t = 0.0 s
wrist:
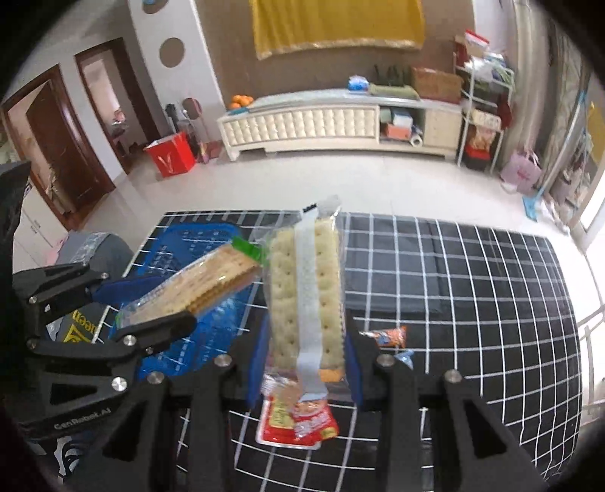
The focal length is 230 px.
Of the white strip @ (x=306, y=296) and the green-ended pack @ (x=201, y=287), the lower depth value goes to the white strip.
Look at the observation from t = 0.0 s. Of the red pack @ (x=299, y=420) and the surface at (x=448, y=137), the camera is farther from the surface at (x=448, y=137).
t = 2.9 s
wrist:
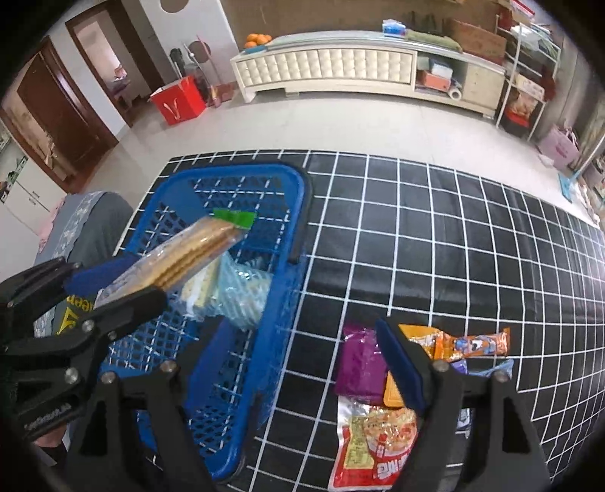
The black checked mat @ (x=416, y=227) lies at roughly 11.1in from the camera.
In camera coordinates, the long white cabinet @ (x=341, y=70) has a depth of 41.2in.
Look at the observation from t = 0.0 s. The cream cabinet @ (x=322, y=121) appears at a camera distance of 53.6in.
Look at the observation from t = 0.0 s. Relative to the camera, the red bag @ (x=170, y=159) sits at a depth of 66.1in.
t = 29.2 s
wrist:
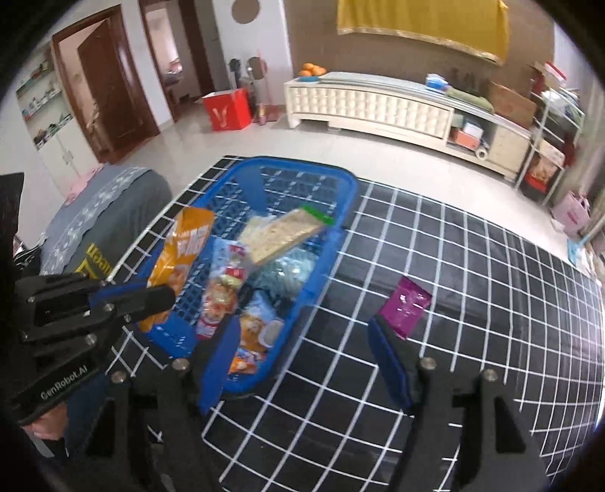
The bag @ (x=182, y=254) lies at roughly 5.3in from the camera.
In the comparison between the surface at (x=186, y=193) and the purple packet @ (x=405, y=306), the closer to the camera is the purple packet @ (x=405, y=306).
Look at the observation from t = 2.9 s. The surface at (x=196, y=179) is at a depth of 9.1in.
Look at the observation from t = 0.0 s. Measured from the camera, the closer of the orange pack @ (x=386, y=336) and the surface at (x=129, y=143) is the orange pack @ (x=386, y=336).
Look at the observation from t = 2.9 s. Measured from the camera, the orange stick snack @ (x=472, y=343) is 7.4in away.
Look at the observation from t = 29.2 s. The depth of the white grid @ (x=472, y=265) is 12.3in.
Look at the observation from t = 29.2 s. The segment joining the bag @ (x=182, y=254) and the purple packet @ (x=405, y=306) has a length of 10.6in.
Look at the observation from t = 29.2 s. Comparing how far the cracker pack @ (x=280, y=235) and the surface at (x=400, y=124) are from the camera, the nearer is the cracker pack @ (x=280, y=235).
